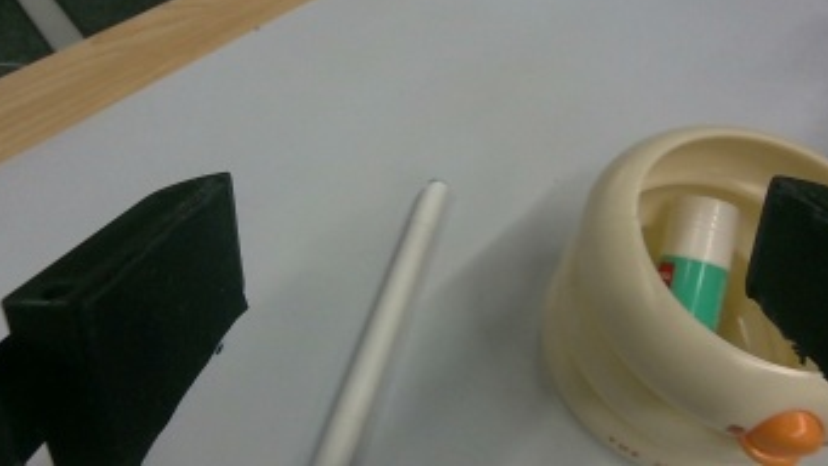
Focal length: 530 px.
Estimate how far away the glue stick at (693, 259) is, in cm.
19.0
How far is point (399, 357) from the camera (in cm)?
22.7
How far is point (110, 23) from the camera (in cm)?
128.0
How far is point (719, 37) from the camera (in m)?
0.357
